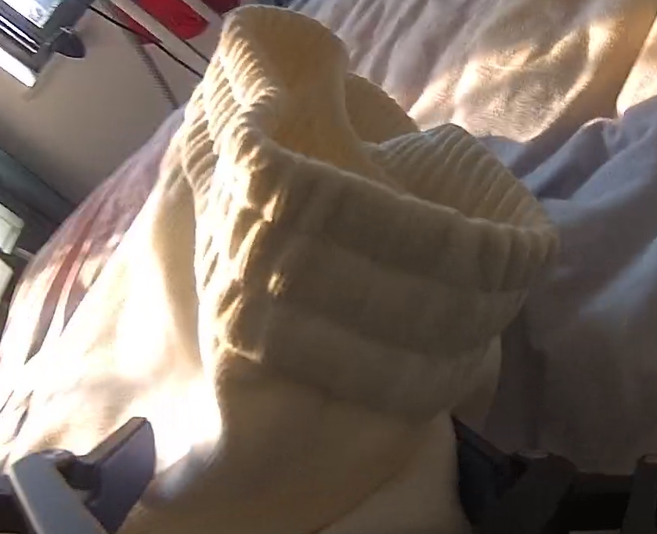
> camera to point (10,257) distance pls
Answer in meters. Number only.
1.580
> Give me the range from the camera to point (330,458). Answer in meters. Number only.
0.110
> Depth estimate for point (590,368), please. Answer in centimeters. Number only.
16.5
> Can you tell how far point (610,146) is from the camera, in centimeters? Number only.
21.1
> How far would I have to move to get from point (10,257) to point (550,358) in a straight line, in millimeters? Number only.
1742
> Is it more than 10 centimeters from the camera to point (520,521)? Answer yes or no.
no
